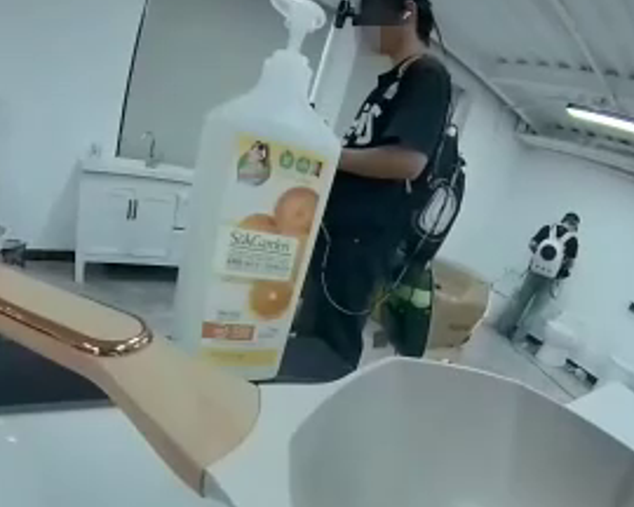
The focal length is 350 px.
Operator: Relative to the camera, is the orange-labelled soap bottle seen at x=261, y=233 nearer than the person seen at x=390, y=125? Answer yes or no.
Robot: yes
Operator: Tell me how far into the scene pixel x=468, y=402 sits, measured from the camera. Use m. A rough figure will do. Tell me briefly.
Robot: Roughly 0.2 m.
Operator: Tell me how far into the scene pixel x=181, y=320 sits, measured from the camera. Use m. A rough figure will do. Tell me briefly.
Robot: It's 0.3 m away.
